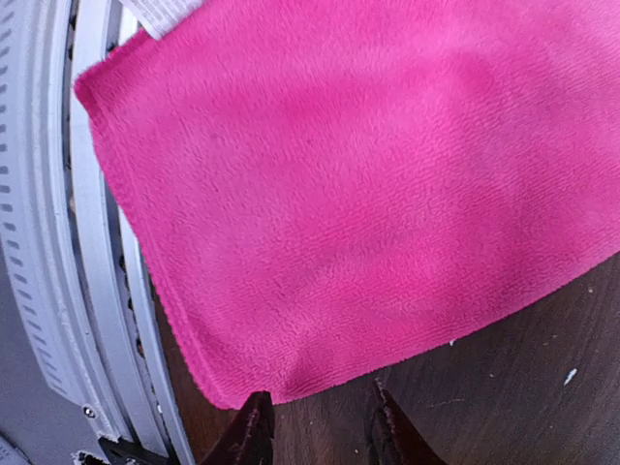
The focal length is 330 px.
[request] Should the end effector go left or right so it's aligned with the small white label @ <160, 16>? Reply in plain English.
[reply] Left, no doubt.
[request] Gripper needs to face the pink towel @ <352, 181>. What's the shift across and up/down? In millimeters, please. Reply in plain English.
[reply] 9 mm right and 63 mm up should do it.
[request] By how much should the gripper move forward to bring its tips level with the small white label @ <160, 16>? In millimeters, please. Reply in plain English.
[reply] Estimated 41 mm.
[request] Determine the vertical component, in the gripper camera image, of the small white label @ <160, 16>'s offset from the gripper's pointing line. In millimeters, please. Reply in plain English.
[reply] Jog 117 mm up.
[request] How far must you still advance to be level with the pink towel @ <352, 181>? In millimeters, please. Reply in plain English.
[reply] Looks like 27 mm.
